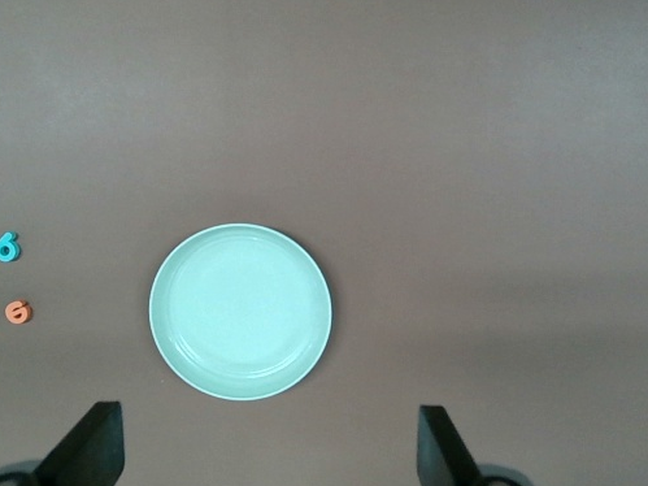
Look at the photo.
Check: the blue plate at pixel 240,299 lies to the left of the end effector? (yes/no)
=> Yes
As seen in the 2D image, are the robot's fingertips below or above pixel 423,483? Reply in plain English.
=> The robot's fingertips appear above pixel 423,483 in the 2D image.
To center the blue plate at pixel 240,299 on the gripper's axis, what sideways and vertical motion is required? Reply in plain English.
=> In gripper coordinates, pointing the fingers straight at the blue plate at pixel 240,299 calls for a shift of 6.1 cm left and 6.1 cm down.
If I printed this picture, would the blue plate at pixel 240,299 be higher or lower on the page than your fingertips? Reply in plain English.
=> In the picture, the blue plate at pixel 240,299 appears higher than the fingertips.
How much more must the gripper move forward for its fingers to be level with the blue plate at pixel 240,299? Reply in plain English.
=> Depth-wise, along the approach, the blue plate at pixel 240,299 lies in front of the fingers by 39.6 cm.
